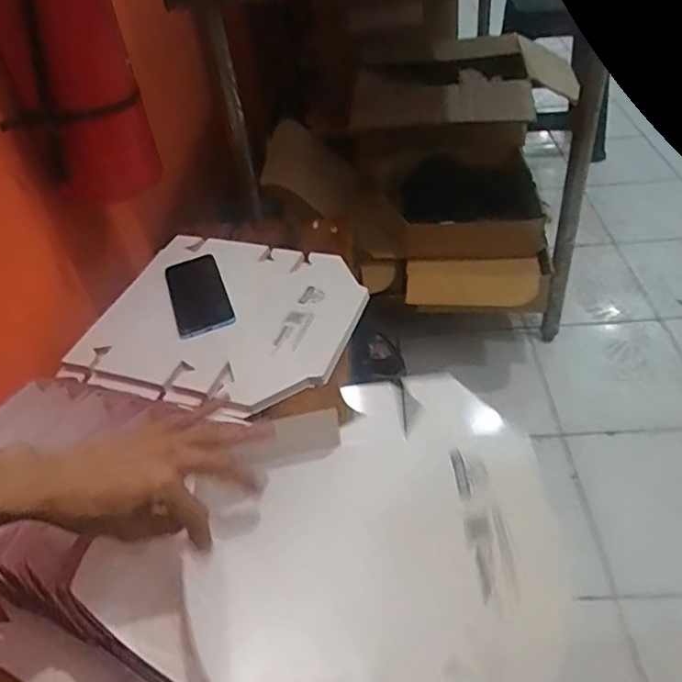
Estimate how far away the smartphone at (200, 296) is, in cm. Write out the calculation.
Edge pixels: (186, 260), (209, 332)
True span across the line of sight ≈ 10.5 cm
Span in the image = √((209 - 186)² + (332 - 260)²) = 76 px
Focal length ≈ 590 px
Depth = focal length · true span / span in the image = 590 · 10.5 / 76 = 81.5 cm
